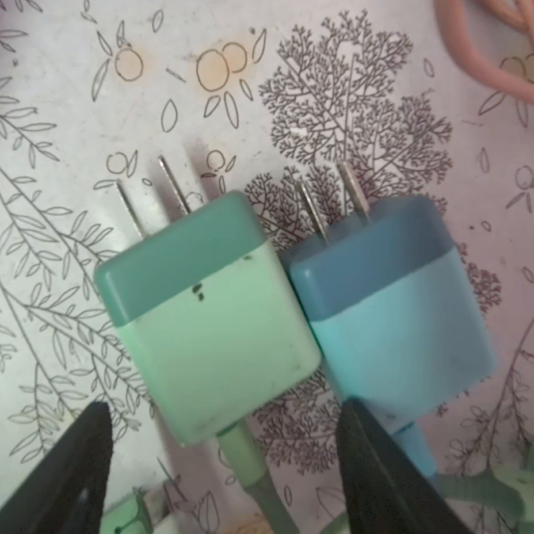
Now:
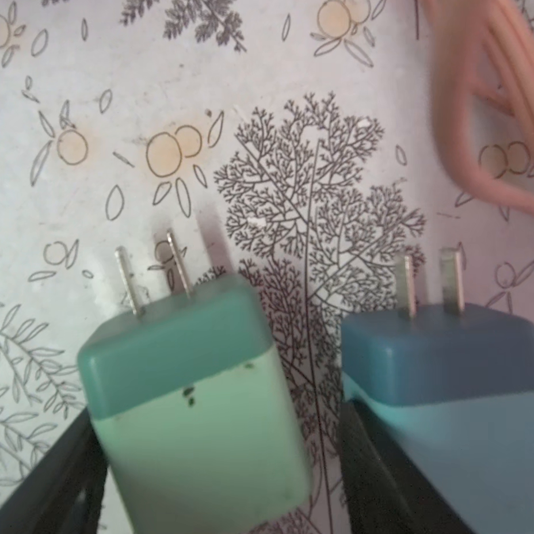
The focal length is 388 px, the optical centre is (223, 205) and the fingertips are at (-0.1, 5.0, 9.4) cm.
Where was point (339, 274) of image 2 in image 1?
[375, 178]
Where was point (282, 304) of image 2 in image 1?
[324, 207]
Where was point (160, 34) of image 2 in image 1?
out of view
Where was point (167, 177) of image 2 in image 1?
[216, 91]
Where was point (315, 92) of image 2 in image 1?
[349, 10]
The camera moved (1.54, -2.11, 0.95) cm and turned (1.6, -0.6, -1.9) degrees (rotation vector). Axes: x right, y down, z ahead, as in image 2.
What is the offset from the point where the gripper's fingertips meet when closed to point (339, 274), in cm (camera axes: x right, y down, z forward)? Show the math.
In image 1: (375, 178)
Lens distortion: small, but non-square pixels can throw off triangulation
Depth by eye ≈ 11.0 cm
Right of the camera ≈ 3.3 cm
Down from the camera ≈ 1.8 cm
Offset = (right, down, depth) - fingertips = (3.3, 1.8, 11.0) - (-0.1, 5.0, 9.4) = (3.4, -3.2, 1.6) cm
Is that point where the fingertips would close? no
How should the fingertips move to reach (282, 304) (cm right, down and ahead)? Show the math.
In image 1: (324, 207)
Lens distortion: small, but non-square pixels can throw off triangulation
Depth by eye ≈ 10.9 cm
Right of the camera ≈ 1.7 cm
Down from the camera ≈ 2.6 cm
Offset = (right, down, depth) - fingertips = (1.7, 2.6, 10.9) - (-0.1, 5.0, 9.4) = (1.8, -2.4, 1.5) cm
Is that point where the fingertips would close? no
